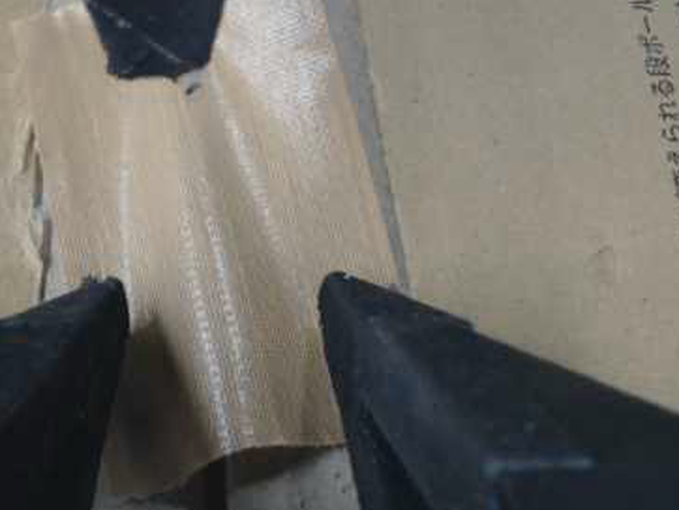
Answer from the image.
Need depth of the surface at (368, 25) from the camera.
19.8 centimeters
Quick check: how far is the surface at (366, 79) from the surface at (211, 299)?
4.8 centimeters
Find the depth of the surface at (211, 299).
16.5 centimeters
What's the depth to the surface at (561, 302)?
18.3 centimeters
How far away does the surface at (62, 135) sit from the point where this was shot?
17.8 centimeters
Let me know the depth of the surface at (366, 79).
19.3 centimeters
Find out if the surface at (398, 74) is farther than 30 centimeters from the camera
No
